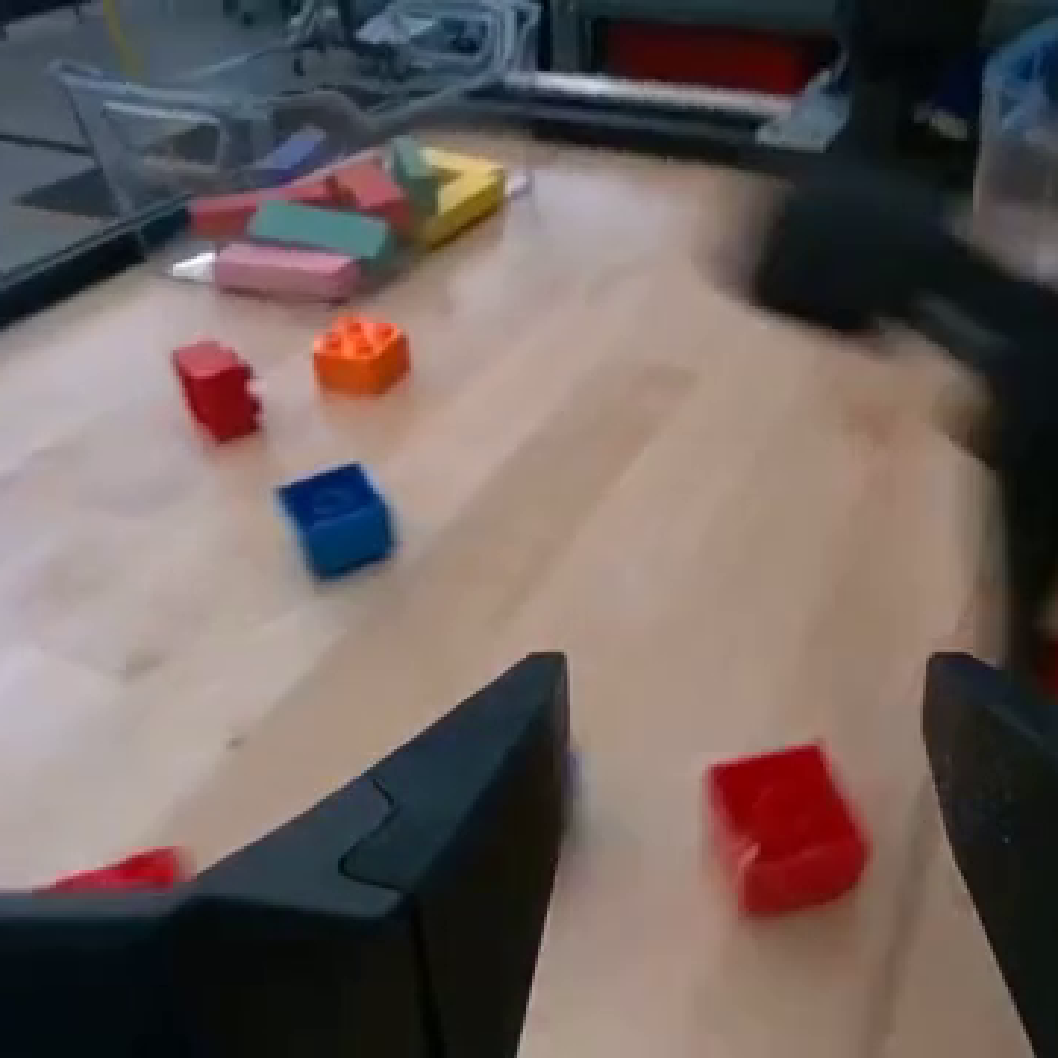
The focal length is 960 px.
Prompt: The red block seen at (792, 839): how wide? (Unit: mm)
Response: 34 millimeters.

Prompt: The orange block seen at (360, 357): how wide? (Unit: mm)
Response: 40 millimeters.

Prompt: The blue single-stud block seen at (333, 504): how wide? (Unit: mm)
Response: 30 millimeters.

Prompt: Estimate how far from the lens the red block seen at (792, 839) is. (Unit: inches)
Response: 9.1 inches.

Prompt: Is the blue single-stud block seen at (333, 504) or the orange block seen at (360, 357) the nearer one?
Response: The blue single-stud block.

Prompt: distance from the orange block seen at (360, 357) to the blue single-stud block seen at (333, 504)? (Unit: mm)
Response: 111 millimeters.

